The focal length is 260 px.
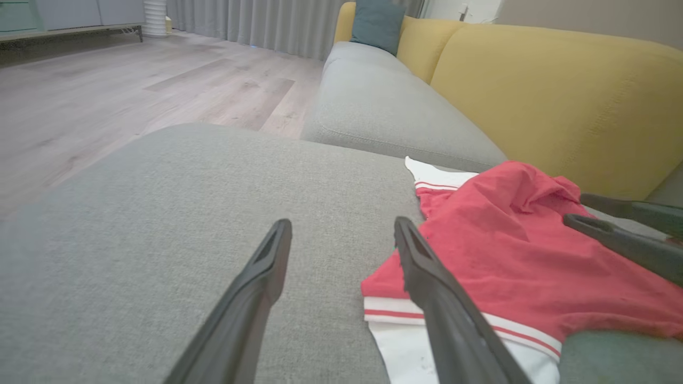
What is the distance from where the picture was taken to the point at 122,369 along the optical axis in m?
0.145

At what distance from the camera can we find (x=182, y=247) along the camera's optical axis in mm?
214

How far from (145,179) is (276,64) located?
2.730 m

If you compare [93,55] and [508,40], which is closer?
[508,40]

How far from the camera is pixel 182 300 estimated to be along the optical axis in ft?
0.594

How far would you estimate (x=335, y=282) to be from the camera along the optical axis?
0.700 feet

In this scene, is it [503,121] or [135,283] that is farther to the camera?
[503,121]

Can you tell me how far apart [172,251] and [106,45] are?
2.830m

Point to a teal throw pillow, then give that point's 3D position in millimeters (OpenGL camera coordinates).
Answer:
(376,23), at (320, 1629, -2314)

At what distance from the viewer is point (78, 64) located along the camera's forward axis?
60.25 inches

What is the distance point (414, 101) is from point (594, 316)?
2.495 feet

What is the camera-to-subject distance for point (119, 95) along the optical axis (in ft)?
4.232

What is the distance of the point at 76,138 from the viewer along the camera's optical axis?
3.022ft

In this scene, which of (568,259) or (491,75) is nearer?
(568,259)

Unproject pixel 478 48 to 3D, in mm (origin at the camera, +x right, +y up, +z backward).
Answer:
(560, 634, -1040)

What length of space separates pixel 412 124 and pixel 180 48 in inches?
106.44

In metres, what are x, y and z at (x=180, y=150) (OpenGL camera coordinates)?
(-0.213, 0.070, -0.339)

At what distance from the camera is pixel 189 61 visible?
2.055 meters
